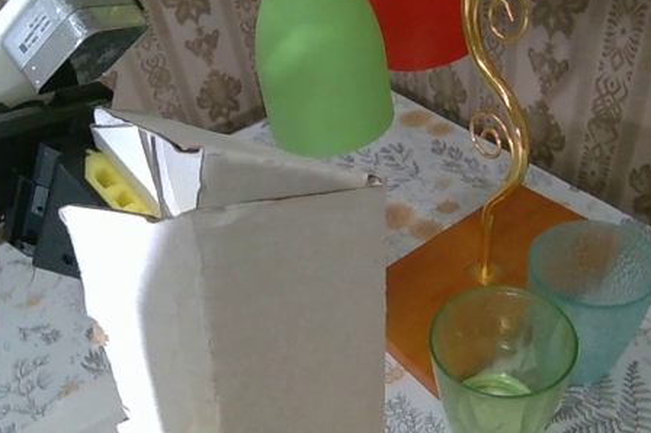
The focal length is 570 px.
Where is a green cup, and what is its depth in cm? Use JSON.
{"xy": [502, 343], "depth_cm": 38.3}
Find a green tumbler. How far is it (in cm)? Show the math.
Position in the image: (320, 55)
Edge pixels: (256, 52), (381, 34)
Apparent span = √((381 - 256)² + (52 - 34)²) = 126 px
Actual span ≈ 7.3 cm
Depth = focal length · actual span / apparent span = 570 · 7.3 / 126 = 33.0 cm
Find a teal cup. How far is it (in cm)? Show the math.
Position in the image: (597, 268)
Edge pixels: (574, 223), (627, 346)
Apparent span = √((627 - 574)² + (346 - 223)²) = 134 px
Actual span ≈ 8.5 cm
Depth = focal length · actual span / apparent span = 570 · 8.5 / 134 = 36.2 cm
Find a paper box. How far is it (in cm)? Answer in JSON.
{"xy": [237, 307], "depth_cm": 7.7}
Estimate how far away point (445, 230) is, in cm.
51.0
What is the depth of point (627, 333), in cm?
34.6
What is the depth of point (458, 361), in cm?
38.2
